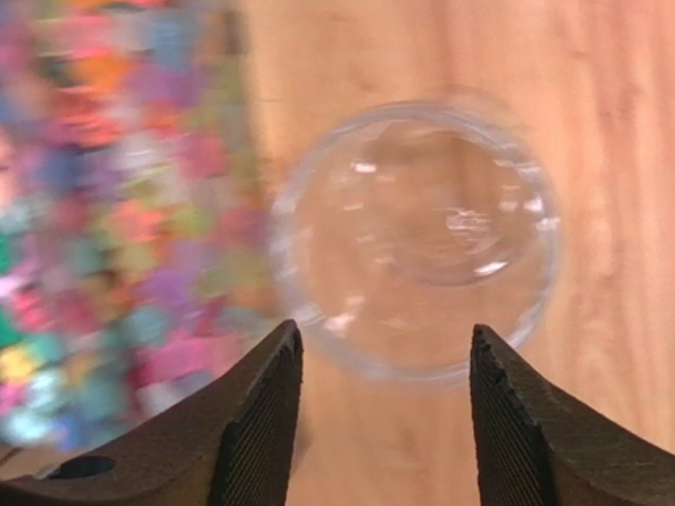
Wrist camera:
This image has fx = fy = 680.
How far away from the viewer does the cup at (417, 238) sit?
295 millimetres
Order the spot at (288, 425) and the spot at (10, 35) by distance to the camera: which is closest?
The spot at (288, 425)
Quick one: depth of the candies at (71, 183)?
322 millimetres
What's the range from the camera to the spot at (450, 21)?
267 millimetres
Quick one: depth of the spot at (384, 385)?
318 millimetres
